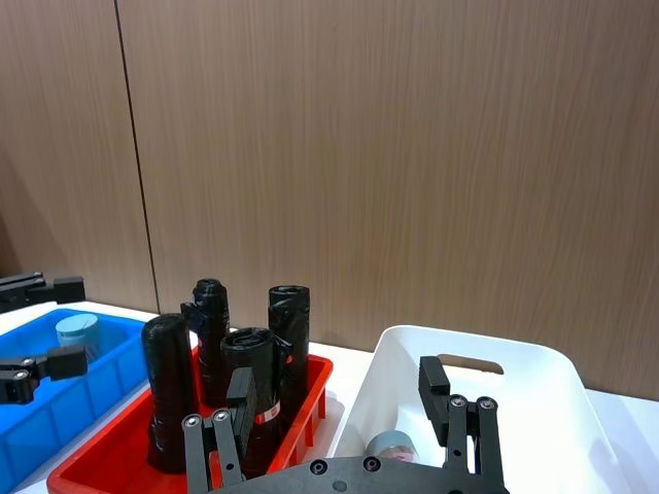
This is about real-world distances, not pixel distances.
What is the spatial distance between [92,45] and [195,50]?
18.0cm

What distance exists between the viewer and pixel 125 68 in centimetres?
61.6

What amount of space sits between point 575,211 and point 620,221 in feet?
0.17

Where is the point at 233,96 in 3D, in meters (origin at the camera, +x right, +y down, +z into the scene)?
(-0.135, -0.218, 0.580)

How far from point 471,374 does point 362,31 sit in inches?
17.19

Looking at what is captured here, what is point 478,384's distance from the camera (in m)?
0.47

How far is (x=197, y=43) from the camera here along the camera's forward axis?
1.881ft

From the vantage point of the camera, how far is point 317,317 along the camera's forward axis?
0.65 metres

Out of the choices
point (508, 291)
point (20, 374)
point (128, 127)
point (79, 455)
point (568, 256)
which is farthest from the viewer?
point (128, 127)

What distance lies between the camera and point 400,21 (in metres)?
0.48

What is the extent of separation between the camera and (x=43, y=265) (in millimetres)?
790

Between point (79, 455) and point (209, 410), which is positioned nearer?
point (79, 455)

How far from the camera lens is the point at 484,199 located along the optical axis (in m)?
0.52

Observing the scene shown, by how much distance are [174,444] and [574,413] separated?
0.38 m

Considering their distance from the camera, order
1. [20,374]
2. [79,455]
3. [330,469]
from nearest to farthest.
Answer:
[330,469], [20,374], [79,455]

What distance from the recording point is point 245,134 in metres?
0.59

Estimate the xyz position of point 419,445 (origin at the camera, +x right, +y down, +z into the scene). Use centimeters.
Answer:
(10.4, 22.3, 45.4)

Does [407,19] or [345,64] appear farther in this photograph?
[345,64]

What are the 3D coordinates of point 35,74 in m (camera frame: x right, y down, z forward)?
(-0.483, -0.286, 0.664)

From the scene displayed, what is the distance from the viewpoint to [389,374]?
0.47 metres

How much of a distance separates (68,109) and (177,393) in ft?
1.80

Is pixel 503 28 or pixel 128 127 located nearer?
pixel 503 28

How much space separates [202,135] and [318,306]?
1.044ft
